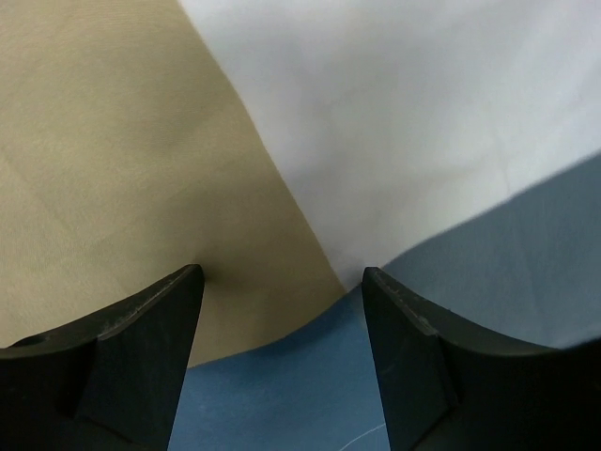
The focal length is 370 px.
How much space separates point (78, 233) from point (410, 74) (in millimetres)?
133

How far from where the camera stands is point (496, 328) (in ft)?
0.57

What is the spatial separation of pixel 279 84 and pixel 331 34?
23mm

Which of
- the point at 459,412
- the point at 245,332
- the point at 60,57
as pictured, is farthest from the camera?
the point at 245,332

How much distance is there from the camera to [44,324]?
0.480ft

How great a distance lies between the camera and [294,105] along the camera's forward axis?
127 millimetres

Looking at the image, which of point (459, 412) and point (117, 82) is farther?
point (117, 82)

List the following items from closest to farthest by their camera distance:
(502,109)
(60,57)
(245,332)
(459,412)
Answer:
(459,412)
(60,57)
(502,109)
(245,332)

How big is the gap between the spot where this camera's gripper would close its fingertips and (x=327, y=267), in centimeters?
1.8

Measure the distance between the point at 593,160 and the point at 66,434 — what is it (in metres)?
0.19

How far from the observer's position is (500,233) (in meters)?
0.16

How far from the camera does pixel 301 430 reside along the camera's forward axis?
183 millimetres

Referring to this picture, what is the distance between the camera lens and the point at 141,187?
131 millimetres

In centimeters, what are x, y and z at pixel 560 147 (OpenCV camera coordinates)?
(10.5, -3.4, 14.4)

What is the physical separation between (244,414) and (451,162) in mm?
146

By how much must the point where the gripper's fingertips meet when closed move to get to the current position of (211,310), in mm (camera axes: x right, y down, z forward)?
(-30, 16, 3)

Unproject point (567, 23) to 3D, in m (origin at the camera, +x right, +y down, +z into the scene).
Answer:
(0.095, -0.073, 0.128)

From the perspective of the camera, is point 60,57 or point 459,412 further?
point 60,57

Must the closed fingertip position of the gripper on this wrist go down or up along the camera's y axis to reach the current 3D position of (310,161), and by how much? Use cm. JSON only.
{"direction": "up", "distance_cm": 4.3}

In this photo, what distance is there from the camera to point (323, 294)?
15.6 cm

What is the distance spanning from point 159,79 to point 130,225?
5.3cm

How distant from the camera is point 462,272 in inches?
6.32

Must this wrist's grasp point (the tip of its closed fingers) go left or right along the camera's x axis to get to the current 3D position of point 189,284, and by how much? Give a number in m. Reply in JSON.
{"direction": "left", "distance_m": 0.033}

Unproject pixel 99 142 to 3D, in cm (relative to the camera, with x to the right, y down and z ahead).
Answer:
(-6.8, -3.0, 12.4)

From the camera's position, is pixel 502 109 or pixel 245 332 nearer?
pixel 502 109

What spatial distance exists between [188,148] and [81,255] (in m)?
0.06

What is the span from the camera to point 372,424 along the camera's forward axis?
18.8cm
